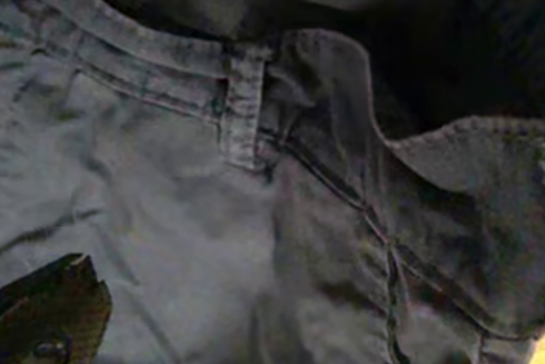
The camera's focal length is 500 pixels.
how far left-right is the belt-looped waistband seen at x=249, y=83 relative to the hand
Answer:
1.1 in left
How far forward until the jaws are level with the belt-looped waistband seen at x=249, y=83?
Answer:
About 3.2 in
